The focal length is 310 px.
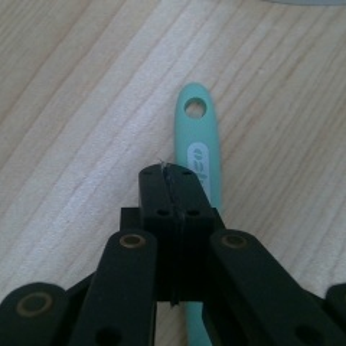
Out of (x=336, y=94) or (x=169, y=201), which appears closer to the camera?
(x=169, y=201)

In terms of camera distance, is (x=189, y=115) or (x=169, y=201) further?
(x=189, y=115)

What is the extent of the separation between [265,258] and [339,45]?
90 mm

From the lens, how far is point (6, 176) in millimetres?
112

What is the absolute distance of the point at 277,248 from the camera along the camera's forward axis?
4.59 inches

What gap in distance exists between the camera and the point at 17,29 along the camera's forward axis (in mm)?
113

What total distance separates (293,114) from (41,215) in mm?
99

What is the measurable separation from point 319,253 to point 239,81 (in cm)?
6.7

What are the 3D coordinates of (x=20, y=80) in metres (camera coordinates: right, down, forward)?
(-0.058, -0.036, 0.113)

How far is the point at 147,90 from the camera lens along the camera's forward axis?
0.115m

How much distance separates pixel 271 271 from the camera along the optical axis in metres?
0.064

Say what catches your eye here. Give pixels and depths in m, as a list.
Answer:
- teal handle [198,144]: 0.104 m

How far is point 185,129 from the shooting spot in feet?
0.366

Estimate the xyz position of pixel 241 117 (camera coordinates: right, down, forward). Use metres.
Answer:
(0.024, -0.020, 0.117)

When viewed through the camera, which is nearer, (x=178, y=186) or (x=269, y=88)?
(x=178, y=186)

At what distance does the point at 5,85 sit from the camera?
11.3 centimetres

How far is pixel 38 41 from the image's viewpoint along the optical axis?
4.47 inches

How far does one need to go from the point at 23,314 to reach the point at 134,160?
0.071m
